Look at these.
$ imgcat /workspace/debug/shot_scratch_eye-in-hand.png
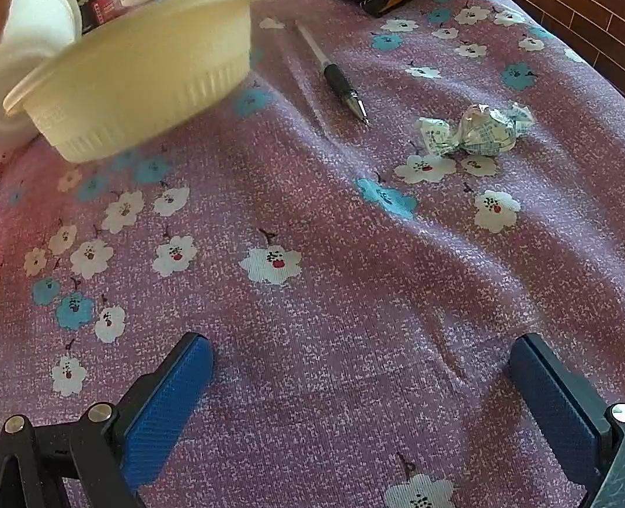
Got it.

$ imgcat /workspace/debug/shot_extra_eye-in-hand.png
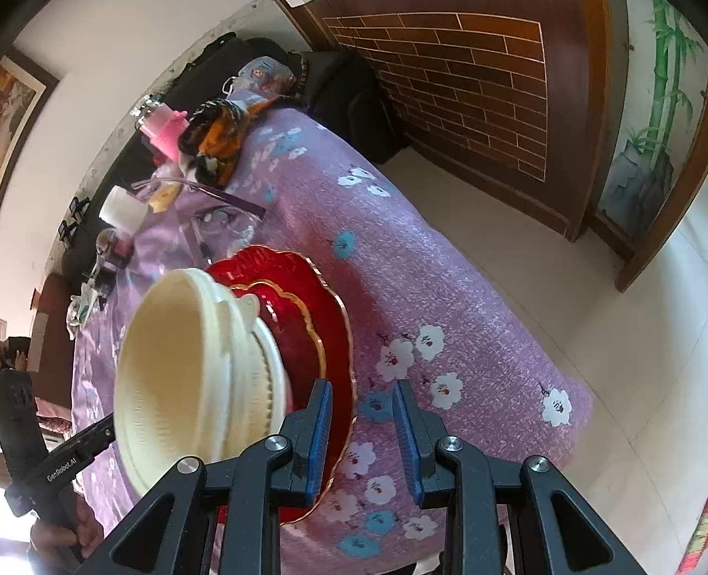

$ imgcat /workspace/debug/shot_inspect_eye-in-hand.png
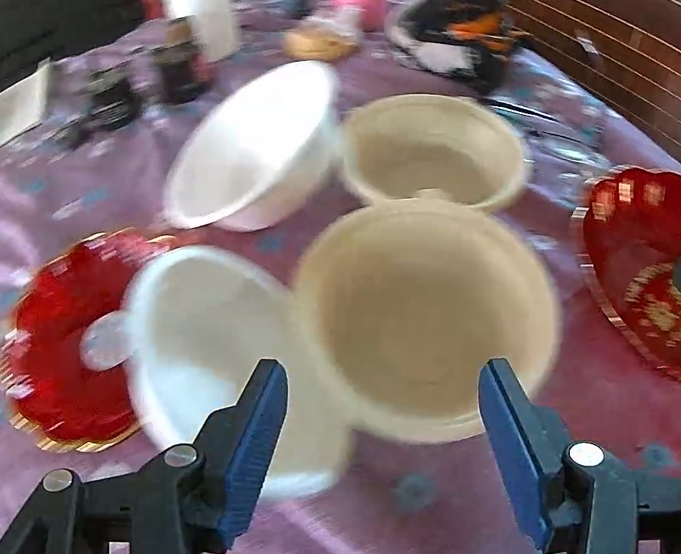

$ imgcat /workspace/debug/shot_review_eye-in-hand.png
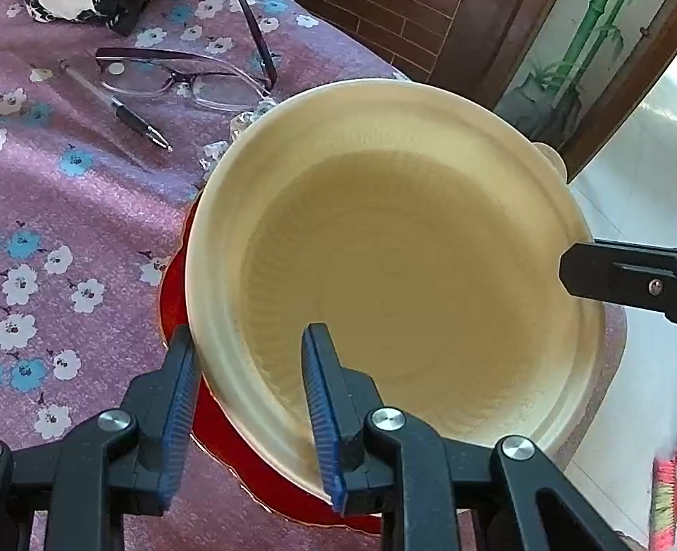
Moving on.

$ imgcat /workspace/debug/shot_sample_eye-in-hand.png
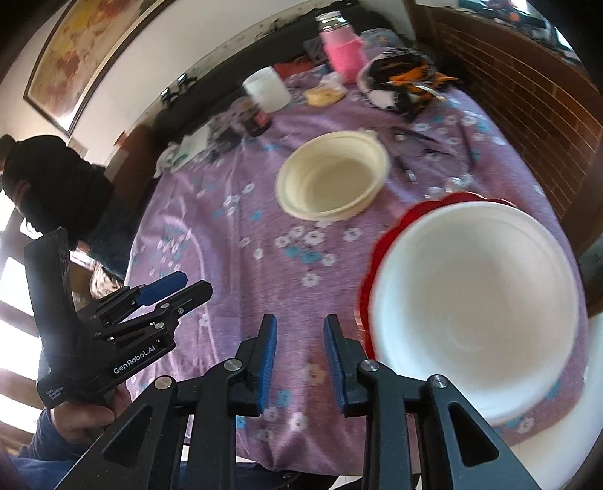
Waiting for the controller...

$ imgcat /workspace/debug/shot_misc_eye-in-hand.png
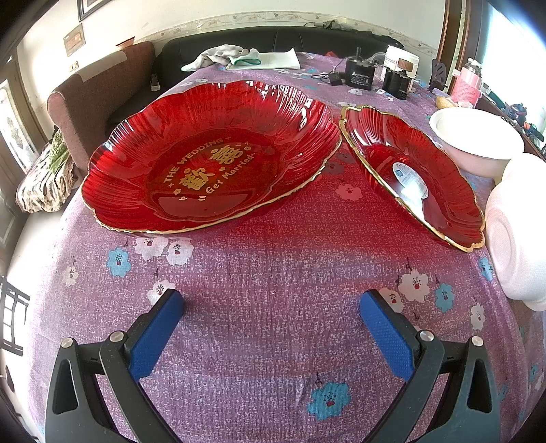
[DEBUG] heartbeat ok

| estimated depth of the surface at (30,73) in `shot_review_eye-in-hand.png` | 25cm. |
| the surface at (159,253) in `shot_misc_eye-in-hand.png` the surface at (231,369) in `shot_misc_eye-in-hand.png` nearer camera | The surface at (231,369) in `shot_misc_eye-in-hand.png`. |
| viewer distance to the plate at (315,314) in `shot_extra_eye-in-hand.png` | 18cm. |
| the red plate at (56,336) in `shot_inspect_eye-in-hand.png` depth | 27cm. |
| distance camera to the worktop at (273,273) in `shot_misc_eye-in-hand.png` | 12cm. |
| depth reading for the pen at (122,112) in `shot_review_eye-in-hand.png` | 25cm. |
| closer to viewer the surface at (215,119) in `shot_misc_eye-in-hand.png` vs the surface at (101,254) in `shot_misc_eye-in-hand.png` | The surface at (101,254) in `shot_misc_eye-in-hand.png`. |
